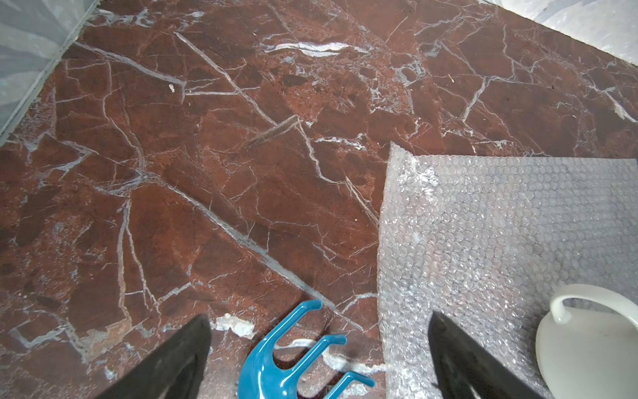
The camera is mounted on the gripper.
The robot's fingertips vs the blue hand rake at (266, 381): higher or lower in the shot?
In the shot, the robot's fingertips appear higher than the blue hand rake at (266, 381).
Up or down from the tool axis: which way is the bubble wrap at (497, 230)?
To aim directly at the bubble wrap at (497, 230), the end effector must shift, in its own frame, down.
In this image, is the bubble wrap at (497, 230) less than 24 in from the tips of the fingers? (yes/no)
Yes
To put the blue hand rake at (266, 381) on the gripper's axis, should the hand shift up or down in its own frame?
In the tool frame, the vertical direction toward the blue hand rake at (266, 381) is down.
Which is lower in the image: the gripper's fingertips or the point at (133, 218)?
The gripper's fingertips are lower in the image.
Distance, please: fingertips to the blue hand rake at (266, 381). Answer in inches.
Distance from the claw tips to the blue hand rake at (266, 381) is estimated at 4.5 in.
